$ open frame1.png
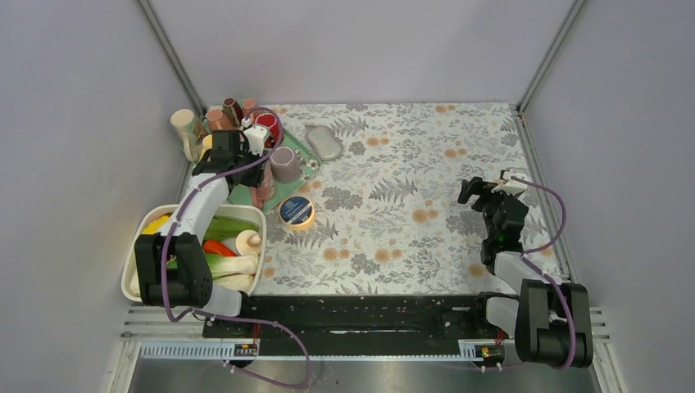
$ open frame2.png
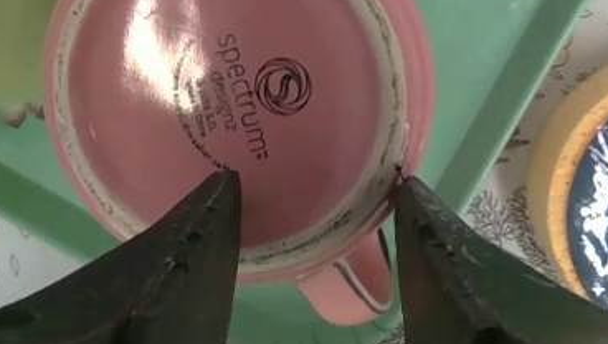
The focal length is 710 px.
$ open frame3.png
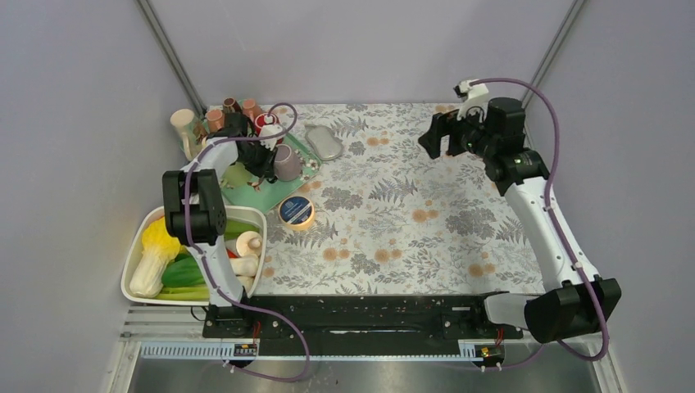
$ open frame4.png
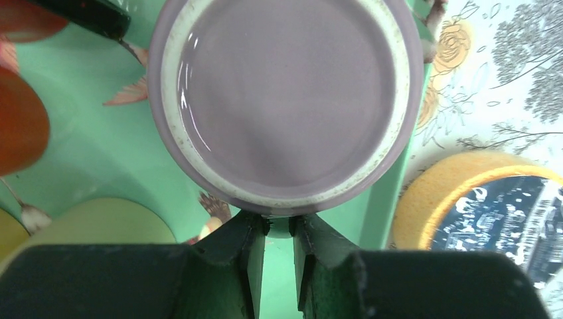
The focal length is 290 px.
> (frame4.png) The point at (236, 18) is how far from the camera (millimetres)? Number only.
76
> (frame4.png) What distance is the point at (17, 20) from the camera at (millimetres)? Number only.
144
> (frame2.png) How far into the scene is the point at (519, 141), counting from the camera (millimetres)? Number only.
259
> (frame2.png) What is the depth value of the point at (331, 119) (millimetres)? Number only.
141
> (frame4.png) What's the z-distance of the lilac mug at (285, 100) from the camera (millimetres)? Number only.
83
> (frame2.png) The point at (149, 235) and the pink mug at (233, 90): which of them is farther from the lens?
pink mug at (233, 90)
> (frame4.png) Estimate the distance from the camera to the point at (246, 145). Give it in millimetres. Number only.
86
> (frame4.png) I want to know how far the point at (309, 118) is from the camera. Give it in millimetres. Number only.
84
